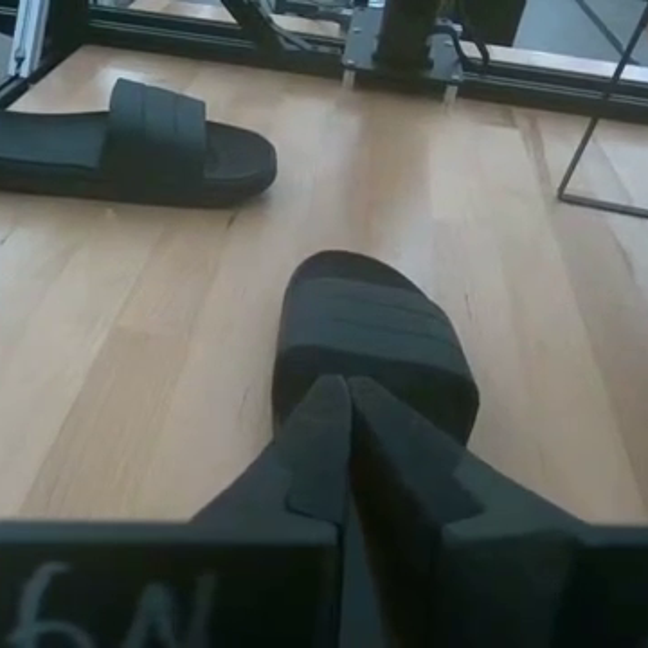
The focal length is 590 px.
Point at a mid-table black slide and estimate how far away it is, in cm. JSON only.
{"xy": [371, 333], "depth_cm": 26.0}
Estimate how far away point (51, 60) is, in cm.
59.3
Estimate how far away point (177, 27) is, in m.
0.642
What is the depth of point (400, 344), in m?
0.257
